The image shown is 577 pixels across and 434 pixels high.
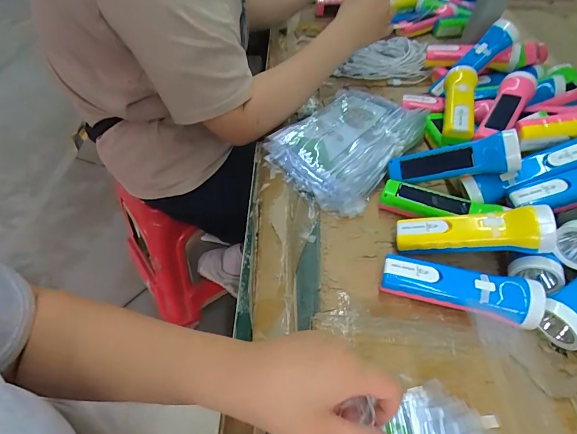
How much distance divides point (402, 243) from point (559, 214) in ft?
0.67

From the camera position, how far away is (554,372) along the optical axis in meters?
0.35

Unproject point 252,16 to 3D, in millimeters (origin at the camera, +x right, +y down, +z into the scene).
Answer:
(-86, -483, 837)

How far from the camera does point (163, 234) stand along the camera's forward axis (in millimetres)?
849

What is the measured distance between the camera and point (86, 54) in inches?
21.20

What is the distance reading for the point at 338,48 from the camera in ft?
1.92

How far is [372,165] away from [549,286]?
26.2 cm

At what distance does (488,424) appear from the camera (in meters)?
0.30

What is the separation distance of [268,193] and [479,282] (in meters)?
0.29

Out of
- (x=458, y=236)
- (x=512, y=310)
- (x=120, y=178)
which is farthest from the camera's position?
(x=120, y=178)

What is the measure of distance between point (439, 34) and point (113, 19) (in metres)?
0.75

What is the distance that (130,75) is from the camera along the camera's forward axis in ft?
1.78

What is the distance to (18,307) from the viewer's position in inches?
10.46

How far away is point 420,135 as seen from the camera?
568 millimetres

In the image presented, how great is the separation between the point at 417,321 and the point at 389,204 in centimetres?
16.4

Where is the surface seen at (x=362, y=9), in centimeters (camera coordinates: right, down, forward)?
(11.7, -32.8, 55.0)

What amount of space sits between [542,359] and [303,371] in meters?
0.29

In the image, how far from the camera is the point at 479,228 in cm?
39.1

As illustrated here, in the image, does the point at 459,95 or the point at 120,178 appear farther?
the point at 120,178

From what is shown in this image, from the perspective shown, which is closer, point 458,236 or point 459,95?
point 458,236

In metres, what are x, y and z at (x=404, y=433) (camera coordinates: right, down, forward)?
(0.104, 0.192, 0.309)

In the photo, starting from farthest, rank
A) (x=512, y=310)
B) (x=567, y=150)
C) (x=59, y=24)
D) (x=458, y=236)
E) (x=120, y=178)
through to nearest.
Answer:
(x=120, y=178)
(x=59, y=24)
(x=567, y=150)
(x=458, y=236)
(x=512, y=310)

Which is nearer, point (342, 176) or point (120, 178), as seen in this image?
point (342, 176)
